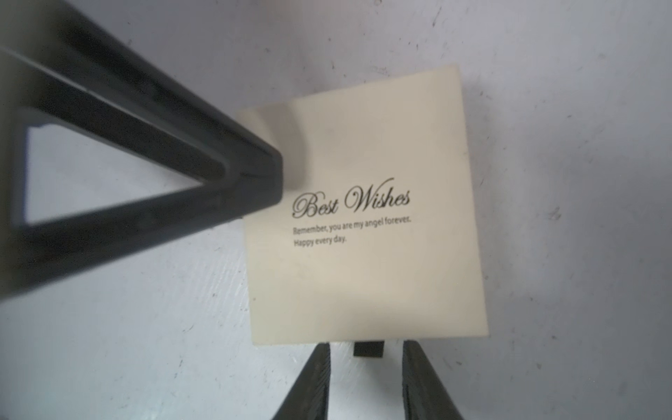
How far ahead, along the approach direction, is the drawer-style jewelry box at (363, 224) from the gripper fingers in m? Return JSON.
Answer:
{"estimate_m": 0.014}
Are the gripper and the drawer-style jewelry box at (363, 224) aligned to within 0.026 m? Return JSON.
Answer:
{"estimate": false}
